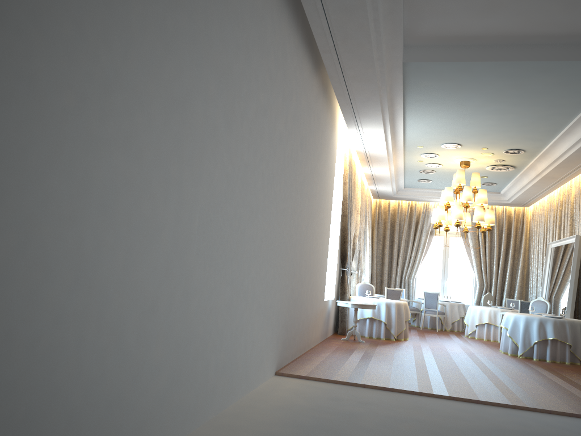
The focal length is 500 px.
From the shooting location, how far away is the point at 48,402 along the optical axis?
7.18ft

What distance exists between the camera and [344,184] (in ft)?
36.3

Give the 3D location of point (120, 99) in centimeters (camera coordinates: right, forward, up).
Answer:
(-87, 257, 60)

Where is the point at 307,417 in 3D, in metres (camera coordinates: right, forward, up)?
(0.15, 4.42, -1.75)

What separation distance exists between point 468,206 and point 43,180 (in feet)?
35.1

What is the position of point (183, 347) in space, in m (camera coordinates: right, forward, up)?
(-0.75, 3.51, -0.90)

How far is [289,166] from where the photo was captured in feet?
20.3

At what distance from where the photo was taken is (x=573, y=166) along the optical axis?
10766 mm

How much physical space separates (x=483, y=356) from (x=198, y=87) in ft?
26.9

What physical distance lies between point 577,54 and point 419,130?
3727 mm

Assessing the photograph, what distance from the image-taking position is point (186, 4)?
10.6ft

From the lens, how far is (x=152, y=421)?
314 centimetres

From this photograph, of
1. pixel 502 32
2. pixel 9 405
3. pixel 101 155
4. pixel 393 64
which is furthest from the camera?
pixel 393 64

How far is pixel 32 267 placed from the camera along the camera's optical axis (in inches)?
80.4

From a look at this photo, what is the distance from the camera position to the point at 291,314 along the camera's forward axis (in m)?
6.85

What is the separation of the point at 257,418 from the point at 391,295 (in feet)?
29.8

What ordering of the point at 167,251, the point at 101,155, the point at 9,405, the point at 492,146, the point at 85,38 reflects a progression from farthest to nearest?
the point at 492,146
the point at 167,251
the point at 101,155
the point at 85,38
the point at 9,405

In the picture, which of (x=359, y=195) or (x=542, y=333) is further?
(x=359, y=195)

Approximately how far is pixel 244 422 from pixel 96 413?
181 centimetres

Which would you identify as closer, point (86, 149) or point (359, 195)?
point (86, 149)

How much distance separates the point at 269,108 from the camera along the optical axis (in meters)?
5.17

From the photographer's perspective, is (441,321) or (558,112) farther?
(441,321)

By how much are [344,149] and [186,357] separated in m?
8.12
